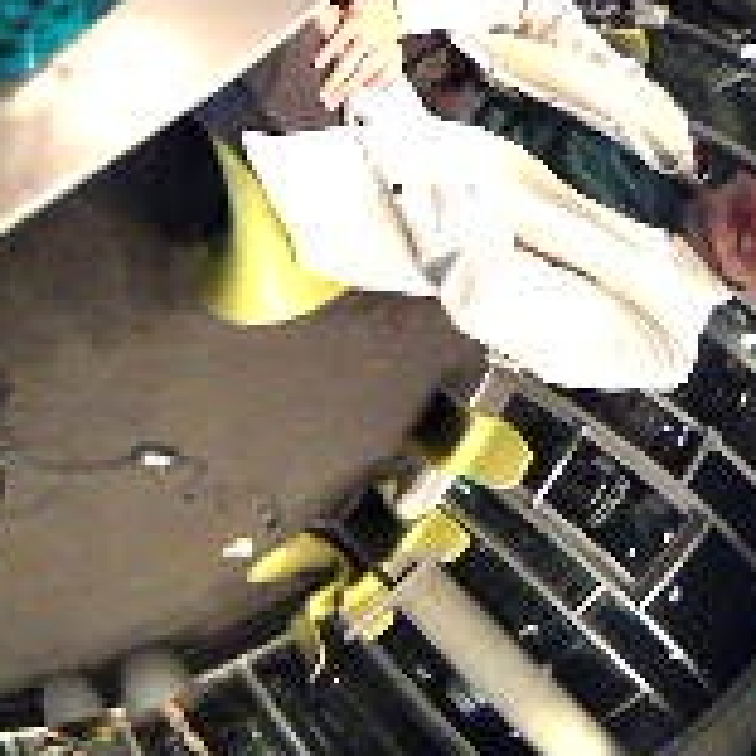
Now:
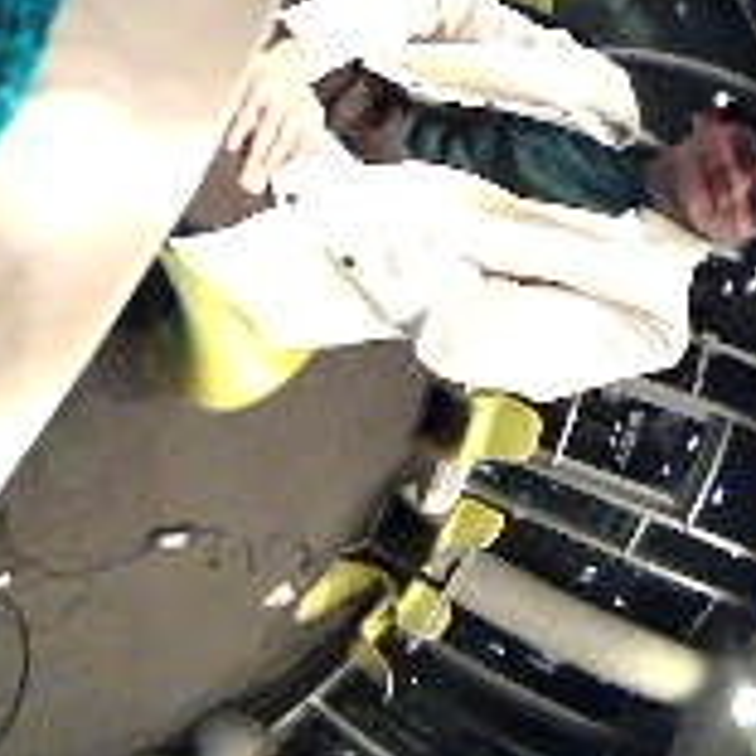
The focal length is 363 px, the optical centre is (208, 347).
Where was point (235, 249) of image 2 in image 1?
[295, 153]
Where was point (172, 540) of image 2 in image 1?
[155, 459]
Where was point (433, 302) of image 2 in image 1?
[467, 247]
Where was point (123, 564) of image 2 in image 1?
[103, 470]
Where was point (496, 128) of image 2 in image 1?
[557, 127]
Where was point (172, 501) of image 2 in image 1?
[166, 421]
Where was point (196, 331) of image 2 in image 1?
[236, 238]
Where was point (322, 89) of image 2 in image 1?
[408, 46]
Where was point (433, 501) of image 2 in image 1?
[408, 504]
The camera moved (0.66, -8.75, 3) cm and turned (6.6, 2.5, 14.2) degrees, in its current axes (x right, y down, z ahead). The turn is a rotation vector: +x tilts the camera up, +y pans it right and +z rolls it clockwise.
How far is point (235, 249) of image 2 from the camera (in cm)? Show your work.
Match in image 1: (295, 153)
Lens distortion: too large to triangulate
Depth ≈ 38.7 cm
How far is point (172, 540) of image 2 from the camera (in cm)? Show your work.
Match in image 1: (155, 459)
Lens distortion: too large to triangulate
Depth ≈ 115.8 cm
